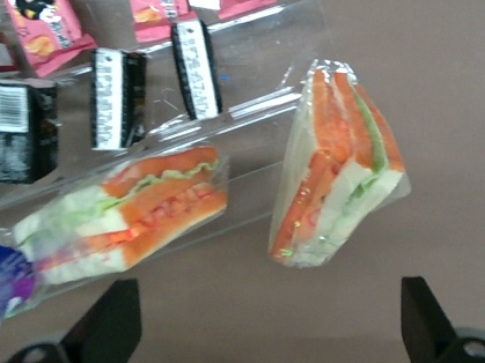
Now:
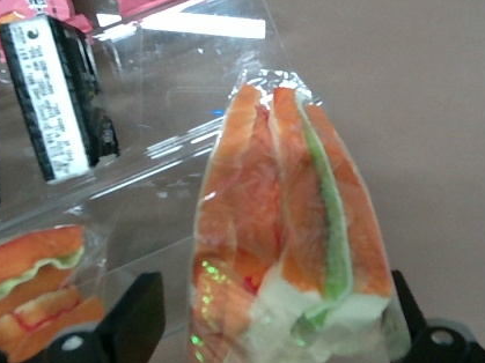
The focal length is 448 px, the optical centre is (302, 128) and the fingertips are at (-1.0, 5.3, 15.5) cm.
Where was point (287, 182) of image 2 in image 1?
[351, 122]
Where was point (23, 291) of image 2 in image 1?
[195, 178]
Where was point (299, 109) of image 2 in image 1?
[350, 86]
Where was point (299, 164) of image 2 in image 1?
[356, 115]
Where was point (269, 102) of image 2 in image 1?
[331, 81]
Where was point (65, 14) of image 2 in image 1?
[185, 10]
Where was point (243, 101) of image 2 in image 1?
[318, 79]
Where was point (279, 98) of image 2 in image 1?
[338, 79]
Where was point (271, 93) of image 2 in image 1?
[332, 75]
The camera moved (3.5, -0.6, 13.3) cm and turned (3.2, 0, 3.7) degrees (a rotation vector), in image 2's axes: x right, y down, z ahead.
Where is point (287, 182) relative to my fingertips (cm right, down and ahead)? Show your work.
Same point in image 1: (351, 122)
Lens distortion: small
Without the rotation = (351, 122) rotated by (-3.2, 0, -3.7) degrees = (351, 144)
Disparity in x = 351 - 287 = 64 px
Pixels from centre = 351 - 302 = 49 px
Depth = (focal length × move right - pixels from centre × move ahead) / disparity = (448 × 3.5 - 49 × 13.3) / 64 = (1568 - 651.7) / 64 = 916.3 / 64 = 14.3 cm
Right of the camera = (x - centre x) × depth / focal length = (287 - 302) × 14.3 / 448 = -0.5 cm
Down from the camera = (y - centre y) × depth / focal length = (182 - 128) × 14.3 / 448 = 1.7 cm
From the fingertips = (right, down, depth) - fingertips = (-0.5, 1.7, 14.3) - (-1.0, 5.3, 15.5) = (0.5, -3.6, -1.2) cm
Would the fingertips close on that exact spot? no
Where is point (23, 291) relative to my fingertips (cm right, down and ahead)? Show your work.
Same point in image 1: (195, 178)
Lens distortion: small
Without the rotation = (195, 178) rotated by (-3.2, 0, -3.7) degrees = (198, 210)
Disparity in x = 198 - 23 = 175 px
Pixels from centre = 198 - 302 = -104 px
Depth = (focal length × move right - pixels from centre × move ahead) / disparity = (448 × 3.5 - (-104) × 13.3) / 175 = (1568 - (-1383.2)) / 175 = 2951.2 / 175 = 16.9 cm
Right of the camera ≈ -10.7 cm
Down from the camera ≈ 6.3 cm
From the fingertips = (right, down, depth) - fingertips = (-10.7, 6.3, 16.9) - (-1.0, 5.3, 15.5) = (-9.7, 1.0, 1.4) cm
Would the fingertips close on that exact spot? no
